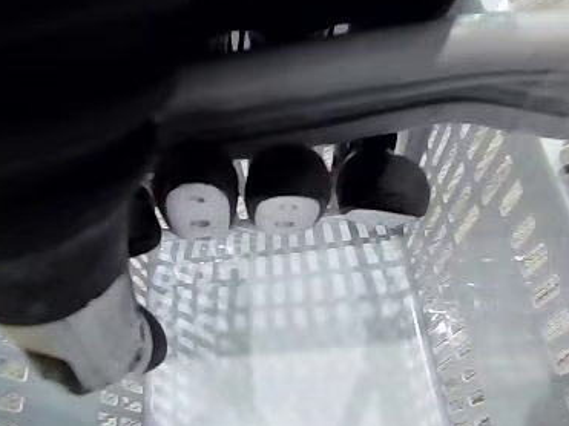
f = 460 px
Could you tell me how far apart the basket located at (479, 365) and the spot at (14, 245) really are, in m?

roughly 0.260 metres

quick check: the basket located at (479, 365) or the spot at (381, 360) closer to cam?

the basket located at (479, 365)

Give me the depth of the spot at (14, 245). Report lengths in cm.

roughly 5.8 centimetres

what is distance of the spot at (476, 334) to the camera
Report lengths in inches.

roughly 10.4 inches

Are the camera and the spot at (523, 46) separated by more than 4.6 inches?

nope

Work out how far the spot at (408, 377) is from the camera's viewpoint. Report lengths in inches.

roughly 13.2 inches

